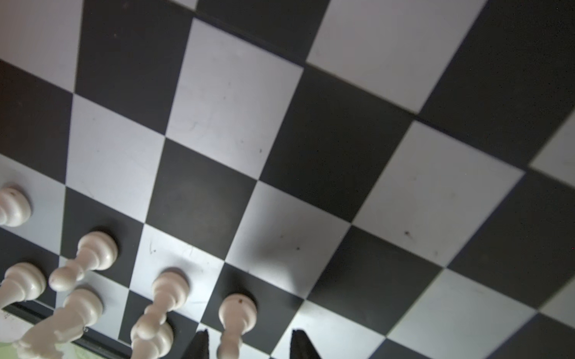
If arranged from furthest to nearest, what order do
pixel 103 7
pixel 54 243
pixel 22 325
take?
pixel 22 325 > pixel 54 243 > pixel 103 7

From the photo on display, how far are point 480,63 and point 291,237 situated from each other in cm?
7.2

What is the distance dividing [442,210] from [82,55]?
0.421 ft

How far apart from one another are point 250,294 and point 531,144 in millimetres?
102

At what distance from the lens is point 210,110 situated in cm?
8.4

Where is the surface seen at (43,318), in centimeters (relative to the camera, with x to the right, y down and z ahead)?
(-13.0, 6.9, 11.5)

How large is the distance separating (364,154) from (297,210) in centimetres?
2.8

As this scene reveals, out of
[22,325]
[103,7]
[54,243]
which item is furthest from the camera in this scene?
[22,325]

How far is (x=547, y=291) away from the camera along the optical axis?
10.0cm

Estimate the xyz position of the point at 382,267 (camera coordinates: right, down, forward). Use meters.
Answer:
(0.034, 0.031, 0.099)

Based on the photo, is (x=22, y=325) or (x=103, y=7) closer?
(x=103, y=7)

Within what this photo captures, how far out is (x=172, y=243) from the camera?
9.9 centimetres

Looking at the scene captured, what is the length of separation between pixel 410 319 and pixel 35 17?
0.167 meters

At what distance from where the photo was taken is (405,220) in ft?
0.307

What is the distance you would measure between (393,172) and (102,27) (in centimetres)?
10.3

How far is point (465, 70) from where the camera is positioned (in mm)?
81

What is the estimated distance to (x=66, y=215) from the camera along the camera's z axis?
97mm

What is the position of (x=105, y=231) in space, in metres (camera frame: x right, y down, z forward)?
(-0.078, 0.021, 0.098)

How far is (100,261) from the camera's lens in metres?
0.095

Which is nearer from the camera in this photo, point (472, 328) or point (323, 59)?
point (323, 59)

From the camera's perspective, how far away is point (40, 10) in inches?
2.99

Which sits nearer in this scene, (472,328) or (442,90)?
(442,90)

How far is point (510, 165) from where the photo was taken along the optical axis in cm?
8.8
